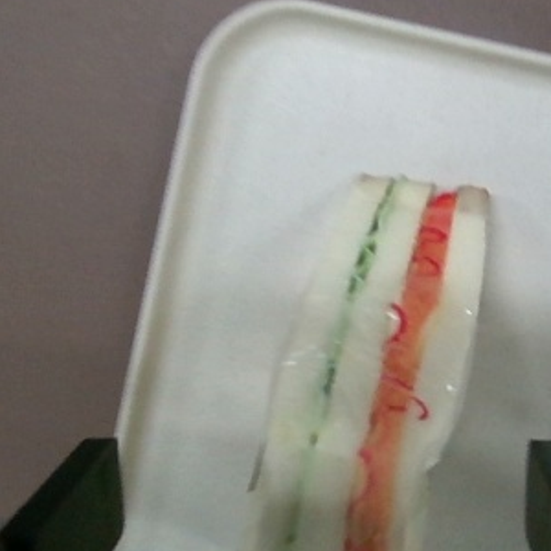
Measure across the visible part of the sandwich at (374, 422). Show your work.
Physical size ≈ 4.8 cm
Edge pixels: (270, 400), (448, 438)
Size in the image = √((448 − 270)² + (438 − 400)²) = 182 px
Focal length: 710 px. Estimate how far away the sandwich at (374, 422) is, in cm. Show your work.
Depth = focal length × physical size / size in the image = 710 × 4.8 / 182 = 18.7 cm
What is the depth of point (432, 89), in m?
0.248
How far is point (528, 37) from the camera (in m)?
0.246
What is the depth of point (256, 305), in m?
0.257
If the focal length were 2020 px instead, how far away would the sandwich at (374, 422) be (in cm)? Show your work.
Depth = focal length × physical size / size in the image = 2020 × 4.8 / 182 = 53.3 cm
